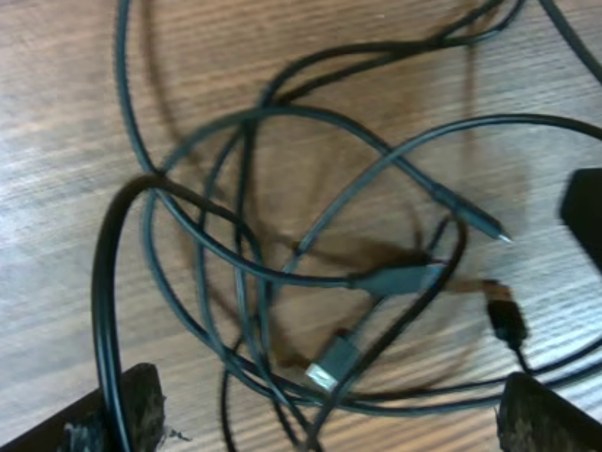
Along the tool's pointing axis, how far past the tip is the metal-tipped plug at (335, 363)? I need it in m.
I'd say 0.089 m.
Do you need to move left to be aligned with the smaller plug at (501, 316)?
No.
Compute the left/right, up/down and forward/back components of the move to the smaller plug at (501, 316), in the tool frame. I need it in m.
The gripper should go 0.075 m right, 0.061 m down and 0.106 m forward.
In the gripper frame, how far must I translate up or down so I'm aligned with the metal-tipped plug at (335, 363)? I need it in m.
The gripper should go 0.073 m down.
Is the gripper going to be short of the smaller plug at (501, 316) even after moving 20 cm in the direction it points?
No.
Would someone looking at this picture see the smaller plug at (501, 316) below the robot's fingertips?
No.
